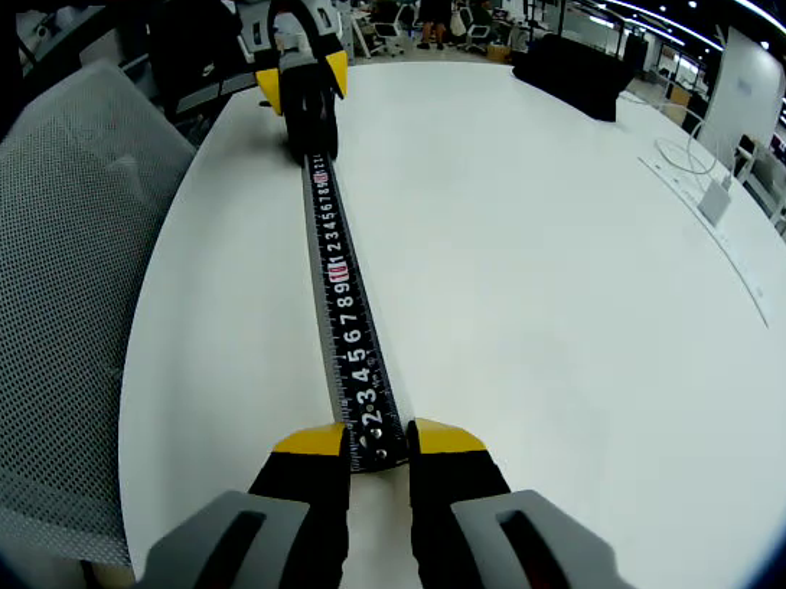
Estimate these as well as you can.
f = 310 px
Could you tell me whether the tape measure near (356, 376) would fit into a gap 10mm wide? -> no
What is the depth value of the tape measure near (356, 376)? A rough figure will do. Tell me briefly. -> It's roughly 132mm from the lens.
